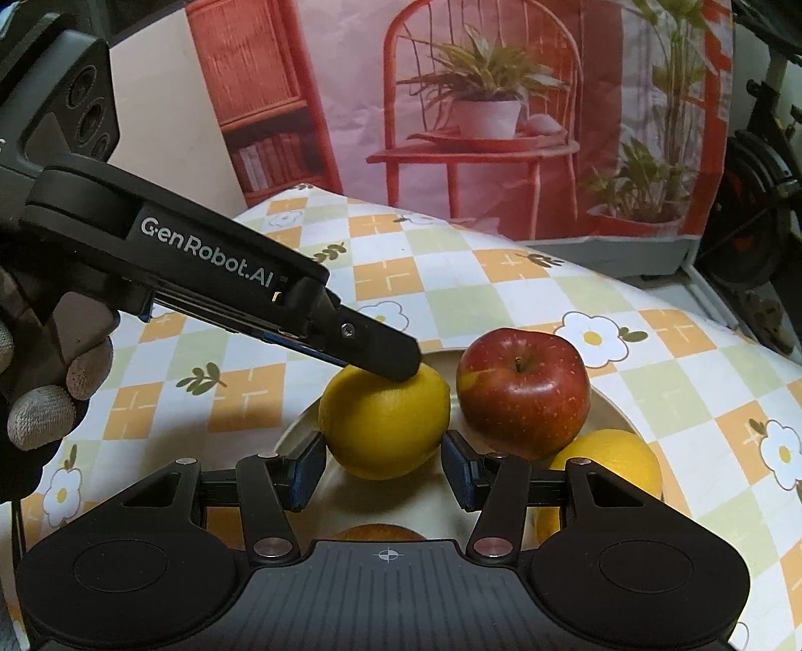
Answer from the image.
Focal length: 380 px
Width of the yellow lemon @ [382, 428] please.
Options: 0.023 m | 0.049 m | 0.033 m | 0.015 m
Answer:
0.049 m
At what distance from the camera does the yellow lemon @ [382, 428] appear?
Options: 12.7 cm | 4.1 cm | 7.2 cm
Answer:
12.7 cm
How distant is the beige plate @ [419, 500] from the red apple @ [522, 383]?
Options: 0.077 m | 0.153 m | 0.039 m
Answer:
0.077 m
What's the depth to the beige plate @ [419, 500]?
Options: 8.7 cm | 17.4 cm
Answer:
17.4 cm
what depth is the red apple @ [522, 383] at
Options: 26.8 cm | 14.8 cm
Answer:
14.8 cm
